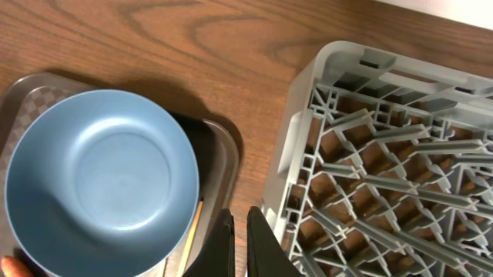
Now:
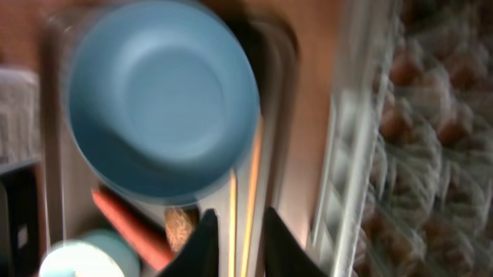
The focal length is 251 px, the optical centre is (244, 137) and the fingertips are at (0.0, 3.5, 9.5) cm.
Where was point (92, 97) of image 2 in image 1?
[38, 164]
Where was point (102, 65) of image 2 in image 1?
[56, 136]
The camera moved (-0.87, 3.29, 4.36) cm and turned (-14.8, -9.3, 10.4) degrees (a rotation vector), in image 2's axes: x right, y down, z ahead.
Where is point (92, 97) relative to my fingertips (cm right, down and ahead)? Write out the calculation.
Same point in image 1: (38, 164)
Lens distortion: small
Corrected for the turn = (38, 164) rotated by (14.8, 9.3, -10.4) degrees = (102, 129)
Shift in y = 129 - 97 = 32 px
Pixels from centre = 129 - 137 = -8 px
Depth = (focal length · move down - pixels from centre · move ahead) / shift = (251 · 3.29 - (-8) · 4.36) / 32 = (825.79 - (-34.88)) / 32 = 860.67 / 32 = 26.9 cm
Right of the camera = (x - centre x) · depth / focal length = (92 - 244) · 26.9 / 251 = -16.3 cm
Down from the camera = (y - centre y) · depth / focal length = (97 - 137) · 26.9 / 251 = -4.3 cm
Offset = (right, down, depth) - fingertips = (-16.3, -4.3, 26.9) - (0.0, 3.5, 9.5) = (-16.3, -7.8, 17.4) cm
Between the fingers? no
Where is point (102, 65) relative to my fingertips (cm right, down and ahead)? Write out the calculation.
Same point in image 1: (56, 136)
Lens distortion: small
Corrected for the turn = (56, 136) rotated by (14.8, 9.3, -10.4) degrees = (108, 102)
Shift in y = 102 - 65 = 37 px
Pixels from centre = 102 - 137 = -35 px
Depth = (focal length · move down - pixels from centre · move ahead) / shift = (251 · 3.29 - (-35) · 4.36) / 37 = (825.79 - (-152.6)) / 37 = 978.39 / 37 = 26.4 cm
Right of the camera = (x - centre x) · depth / focal length = (102 - 244) · 26.4 / 251 = -14.9 cm
Down from the camera = (y - centre y) · depth / focal length = (65 - 137) · 26.4 / 251 = -7.6 cm
Offset = (right, down, depth) - fingertips = (-14.9, -7.6, 26.4) - (0.0, 3.5, 9.5) = (-14.9, -11.1, 16.9) cm
Between the fingers? no
